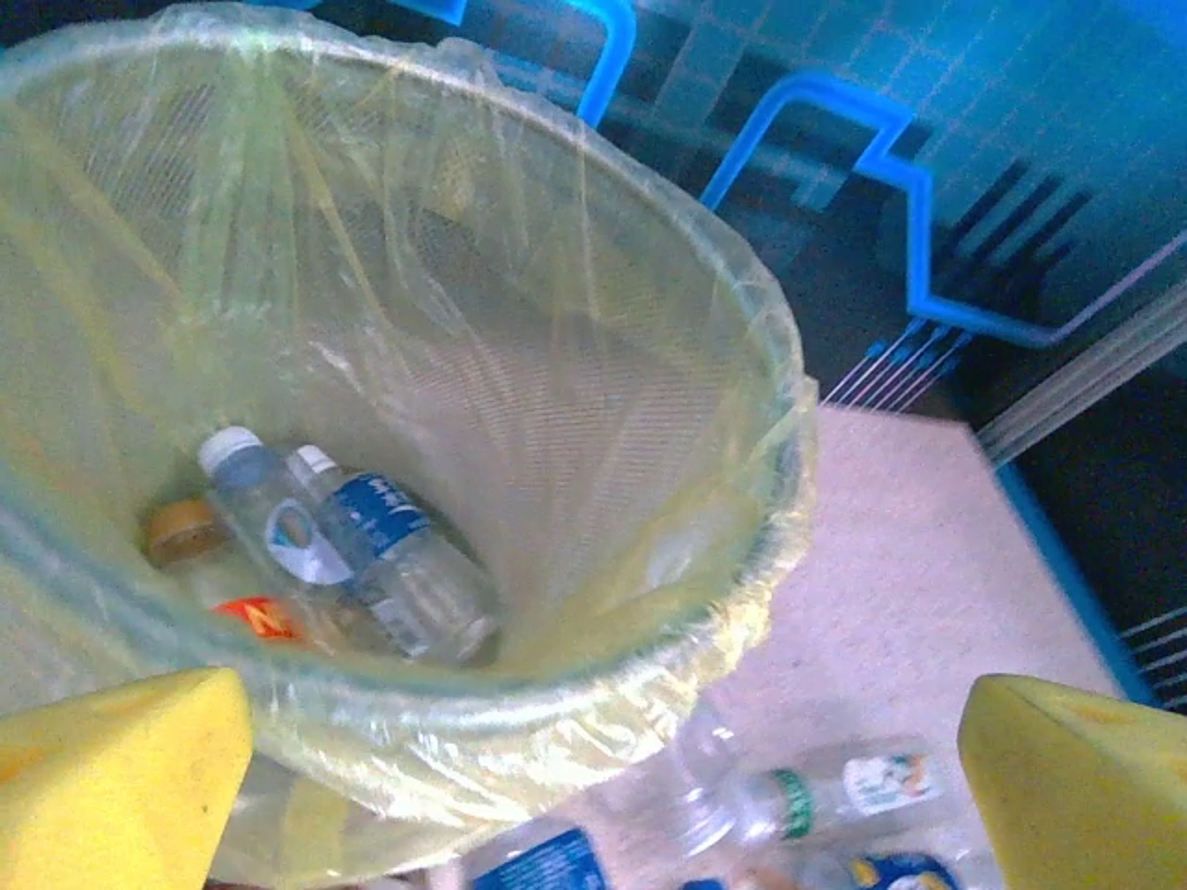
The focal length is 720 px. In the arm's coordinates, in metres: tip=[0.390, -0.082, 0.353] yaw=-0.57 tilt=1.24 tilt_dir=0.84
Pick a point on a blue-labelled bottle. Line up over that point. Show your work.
Blue-labelled bottle: pixel (399, 557)
Spot straight below the gripper: (387, 884)
Offset right in the image: about 0.001 m
Offset up in the image: about 0.181 m
Image right, in the arm's axes = (cos(yaw), sin(yaw)) = (cos(-0.57), sin(-0.57)) = (0.842, -0.540)
Image up, in the arm's axes = (-sin(yaw), cos(yaw)) = (0.540, 0.842)
Move = offset right * image right + offset up * image up = 0.001 * (0.842, -0.540) + 0.181 * (0.540, 0.842) = (0.099, 0.152) m
Goal = tip + move = (0.390, -0.082) + (0.099, 0.152) = (0.489, 0.070) m
Length of the move = sqrt(0.099^2 + 0.152^2) = 0.181 m
Lined up already (within 0.02 m)? 0.181 >= 0.02, so no
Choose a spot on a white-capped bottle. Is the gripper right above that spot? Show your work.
White-capped bottle: pixel (260, 510)
Spot straight below the gripper: (387, 884)
Offset right in the image: about -0.076 m
Offset up in the image: about 0.198 m
Image right, in the arm's axes = (cos(yaw), sin(yaw)) = (cos(-0.57), sin(-0.57)) = (0.842, -0.540)
Image up, in the arm's axes = (-sin(yaw), cos(yaw)) = (0.540, 0.842)
Move = offset right * image right + offset up * image up = -0.076 * (0.842, -0.540) + 0.198 * (0.540, 0.842) = (0.043, 0.208) m
Goal = tip + move = (0.390, -0.082) + (0.043, 0.208) = (0.433, 0.126) m
Length of the move = sqrt(0.043^2 + 0.208^2) = 0.212 m
Lined up (within 0.02 m)? 0.212 >= 0.02, so no
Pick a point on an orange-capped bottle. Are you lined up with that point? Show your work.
Orange-capped bottle: pixel (180, 533)
Spot straight below the gripper: (387, 884)
Offset right in the image: about -0.110 m
Offset up in the image: about 0.179 m
Image right, in the arm's axes = (cos(yaw), sin(yaw)) = (cos(-0.57), sin(-0.57)) = (0.842, -0.540)
Image up, in the arm's axes = (-sin(yaw), cos(yaw)) = (0.540, 0.842)
Move = offset right * image right + offset up * image up = -0.110 * (0.842, -0.540) + 0.179 * (0.540, 0.842) = (0.004, 0.210) m
Goal = tip + move = (0.390, -0.082) + (0.004, 0.210) = (0.394, 0.128) m
Length of the move = sqrt(0.004^2 + 0.210^2) = 0.210 m
Lined up (within 0.02 m)? 0.210 >= 0.02, so no
